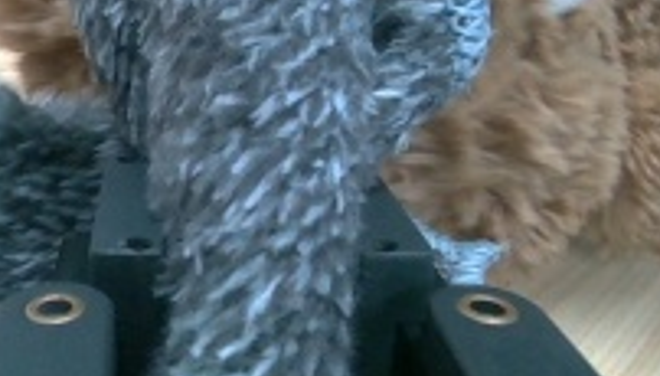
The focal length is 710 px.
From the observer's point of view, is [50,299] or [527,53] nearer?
[50,299]

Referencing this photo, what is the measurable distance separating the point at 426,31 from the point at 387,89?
0.034 feet

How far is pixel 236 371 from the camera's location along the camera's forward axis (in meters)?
0.071

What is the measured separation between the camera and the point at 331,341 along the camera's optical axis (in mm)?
75

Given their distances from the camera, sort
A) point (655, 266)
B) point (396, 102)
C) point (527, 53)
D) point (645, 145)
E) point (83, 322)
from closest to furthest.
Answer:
point (83, 322)
point (396, 102)
point (527, 53)
point (645, 145)
point (655, 266)

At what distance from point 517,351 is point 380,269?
0.058 feet

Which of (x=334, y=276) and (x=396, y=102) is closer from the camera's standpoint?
(x=334, y=276)

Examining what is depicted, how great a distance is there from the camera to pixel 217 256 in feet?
0.244

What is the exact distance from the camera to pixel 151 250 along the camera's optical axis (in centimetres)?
7.8

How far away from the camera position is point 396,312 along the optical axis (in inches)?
3.28

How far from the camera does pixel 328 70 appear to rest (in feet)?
0.260

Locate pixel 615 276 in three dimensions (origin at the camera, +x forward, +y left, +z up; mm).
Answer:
(247, -89, -28)

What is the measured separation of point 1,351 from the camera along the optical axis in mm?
63

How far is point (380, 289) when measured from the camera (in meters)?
0.083

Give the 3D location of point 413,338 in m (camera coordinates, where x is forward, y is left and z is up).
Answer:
(0.081, -0.009, -0.017)

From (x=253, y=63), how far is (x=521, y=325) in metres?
0.038

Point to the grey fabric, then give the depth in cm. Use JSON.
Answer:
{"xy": [263, 148], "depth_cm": 7.6}
